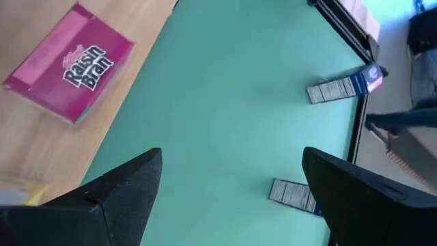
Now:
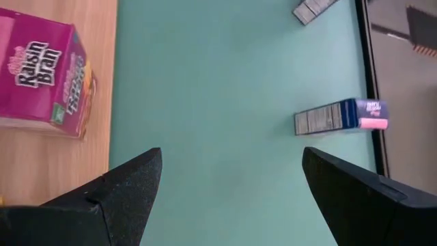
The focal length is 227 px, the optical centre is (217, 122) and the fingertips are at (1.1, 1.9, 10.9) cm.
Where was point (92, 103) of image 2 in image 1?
[104, 100]
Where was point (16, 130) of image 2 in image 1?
[19, 100]
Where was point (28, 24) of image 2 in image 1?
[97, 30]
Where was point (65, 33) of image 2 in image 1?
[123, 48]
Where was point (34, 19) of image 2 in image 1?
[104, 27]
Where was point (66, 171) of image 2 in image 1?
[49, 153]
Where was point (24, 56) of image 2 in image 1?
[81, 55]
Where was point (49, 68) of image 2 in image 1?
[97, 74]
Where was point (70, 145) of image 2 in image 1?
[64, 131]
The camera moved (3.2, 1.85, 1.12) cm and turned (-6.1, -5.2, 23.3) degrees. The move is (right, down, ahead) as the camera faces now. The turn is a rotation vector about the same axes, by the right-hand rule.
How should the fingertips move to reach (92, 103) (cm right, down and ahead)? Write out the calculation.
Match in image 1: (104, 100)
Lens distortion: small
Corrected for the turn = (104, 100) rotated by (6.1, 5.2, -23.3) degrees = (123, 118)
Parallax in x = 123 − 92 = 31 px
Pixels from centre = 123 − 217 = -94 px
Depth = (focal length × move right − pixels from centre × move ahead) / parallax = (227 × 3.2 − (-94) × 1.12) / 31 = (726.4 − (-105.28)) / 31 = 831.68 / 31 = 26.8 cm
Right of the camera = (x − centre x) × depth / focal length = (92 − 217) × 26.8 / 227 = -14.8 cm
Down from the camera = (y − centre y) × depth / focal length = (103 − 122) × 26.8 / 227 = -2.2 cm
Offset = (right, down, depth) − fingertips = (-14.8, -2.2, 26.8) − (1.1, 1.9, 10.9) = (-15.9, -4.1, 15.9) cm
Between the fingers? no
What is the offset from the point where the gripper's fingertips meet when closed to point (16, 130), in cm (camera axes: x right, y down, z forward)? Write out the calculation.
Match in image 1: (19, 100)
Lens distortion: small
Corrected for the turn = (19, 100) rotated by (6.1, 5.2, -23.3) degrees = (55, 149)
Parallax in x = 55 − 16 = 39 px
Pixels from centre = 55 − 217 = -162 px
Depth = (focal length × move right − pixels from centre × move ahead) / parallax = (227 × 3.2 − (-162) × 1.12) / 39 = (726.4 − (-181.44)) / 39 = 907.84 / 39 = 23.3 cm
Right of the camera ≈ -21.0 cm
Down from the camera ≈ 0.8 cm
Offset = (right, down, depth) − fingertips = (-21.0, 0.8, 23.3) − (1.1, 1.9, 10.9) = (-22.1, -1.1, 12.4) cm
Between the fingers? no
